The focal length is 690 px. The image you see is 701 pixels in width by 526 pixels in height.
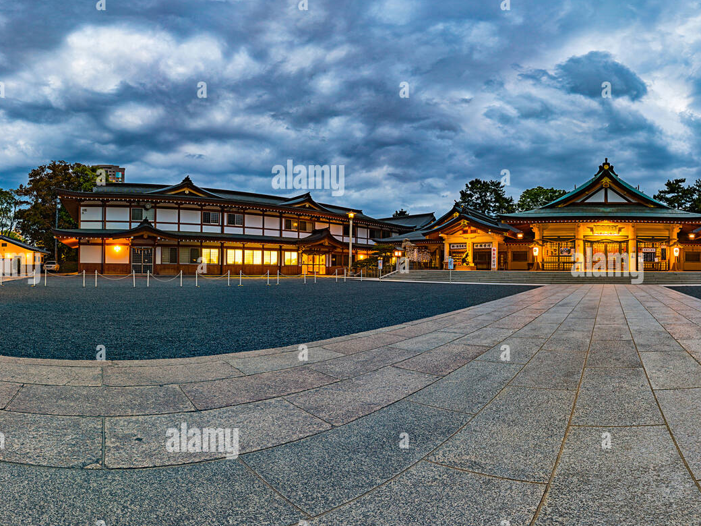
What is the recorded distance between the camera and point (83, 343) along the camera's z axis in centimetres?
977

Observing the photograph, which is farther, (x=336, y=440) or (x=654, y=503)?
(x=336, y=440)

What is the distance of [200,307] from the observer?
17.5 meters

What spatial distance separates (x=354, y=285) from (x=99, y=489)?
2760 cm

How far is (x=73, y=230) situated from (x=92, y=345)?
4850 cm

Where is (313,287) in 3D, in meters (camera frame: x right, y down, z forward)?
(-0.94, 0.99, 29.61)

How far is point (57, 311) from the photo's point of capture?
16.5 m

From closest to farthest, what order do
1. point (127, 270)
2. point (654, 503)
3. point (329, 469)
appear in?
1. point (654, 503)
2. point (329, 469)
3. point (127, 270)

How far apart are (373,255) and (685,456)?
5421 cm

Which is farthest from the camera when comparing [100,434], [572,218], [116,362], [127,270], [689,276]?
[127,270]

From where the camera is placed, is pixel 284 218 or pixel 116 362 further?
pixel 284 218

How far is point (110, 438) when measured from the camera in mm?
5246

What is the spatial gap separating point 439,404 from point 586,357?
205cm

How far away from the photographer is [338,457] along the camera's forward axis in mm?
4534

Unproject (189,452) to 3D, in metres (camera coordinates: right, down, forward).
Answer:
(-0.85, 1.17, 4.88)

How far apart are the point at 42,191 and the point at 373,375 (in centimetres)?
6363

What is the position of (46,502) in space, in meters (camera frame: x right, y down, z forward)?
(-1.48, 1.30, 4.60)

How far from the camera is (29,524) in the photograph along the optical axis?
14.4 ft

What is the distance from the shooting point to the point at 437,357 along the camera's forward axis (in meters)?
6.87

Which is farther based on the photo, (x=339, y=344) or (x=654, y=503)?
(x=339, y=344)

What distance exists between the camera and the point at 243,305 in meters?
17.9

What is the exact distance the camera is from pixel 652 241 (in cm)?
3810

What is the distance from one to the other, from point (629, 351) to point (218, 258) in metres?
49.1
